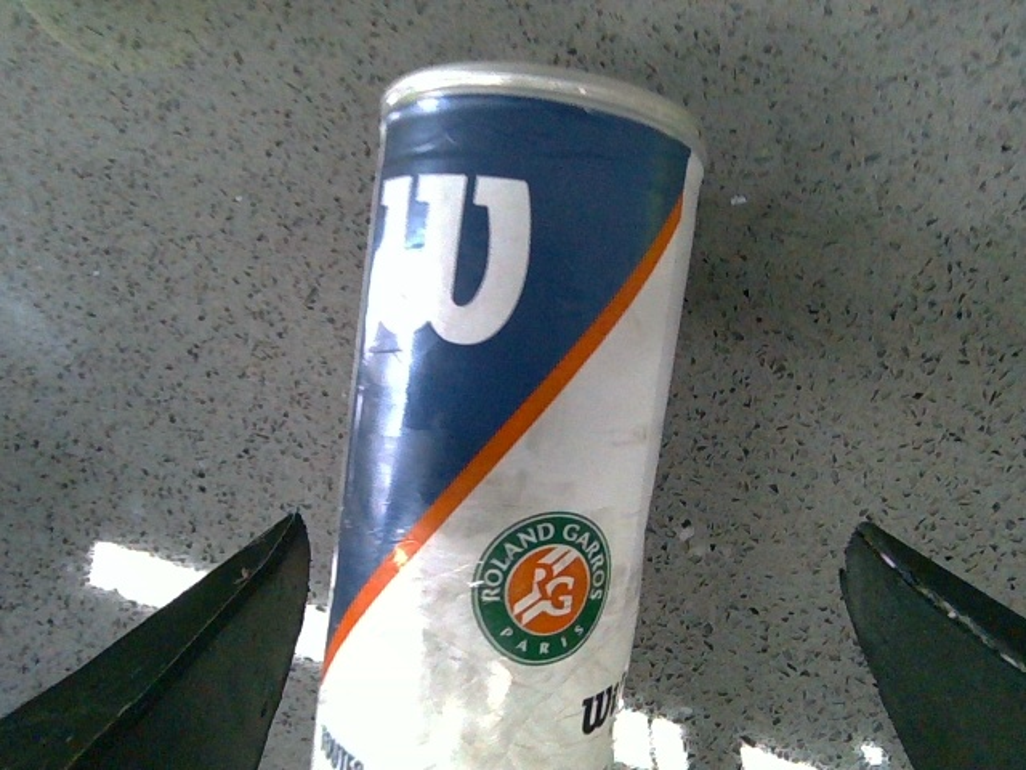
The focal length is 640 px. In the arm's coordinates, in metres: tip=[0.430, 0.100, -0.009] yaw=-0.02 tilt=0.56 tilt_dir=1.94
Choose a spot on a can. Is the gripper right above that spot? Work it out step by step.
Can: at (513, 451)
Spot straight below the gripper: (577, 516)
Error right in the image ≈ -0.011 m
Error up in the image ≈ 0.013 m
Image right, in the arm's axes = (cos(yaw), sin(yaw)) = (cos(-0.02), sin(-0.02)) = (1.000, -0.020)
Image up, in the arm's axes = (-sin(yaw), cos(yaw)) = (0.020, 1.000)
Move = error right * image right + error up * image up = -0.011 * (1.000, -0.020) + 0.013 * (0.020, 1.000) = (-0.011, 0.013) m
Goal = tip + move = (0.430, 0.100) + (-0.011, 0.013) = (0.419, 0.113) m
Length of the move = sqrt((-0.011)^2 + 0.013^2) = 0.017 m
Lined up (within 0.02 m)? 0.017 < 0.02, so yes
